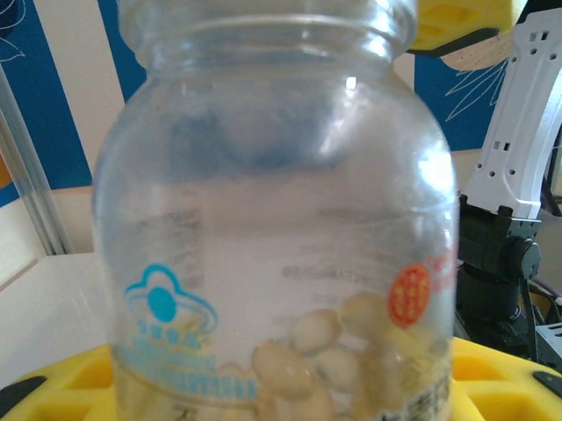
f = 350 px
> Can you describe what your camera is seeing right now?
A clear container with blue and red printing fills most of the view, with a pile of pale, rounded pieces at its bottom. Yellow and black gripper parts show around it. Behind it are a blue and cream wall, a pale surface on the left and white and black equipment on the right.
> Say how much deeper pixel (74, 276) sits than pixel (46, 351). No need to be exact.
Approx. 0.17 meters
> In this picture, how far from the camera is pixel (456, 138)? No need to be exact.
Approx. 0.64 meters
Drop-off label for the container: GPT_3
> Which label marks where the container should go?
The container should go to the spot labelled GPT_3.
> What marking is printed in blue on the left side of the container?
A hat-like logo with text below
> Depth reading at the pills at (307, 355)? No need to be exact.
Approx. 0.05 meters
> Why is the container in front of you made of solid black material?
It isn't black; the container is clear, and you can see the pale pieces inside it.
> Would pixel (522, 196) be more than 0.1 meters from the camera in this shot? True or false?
True
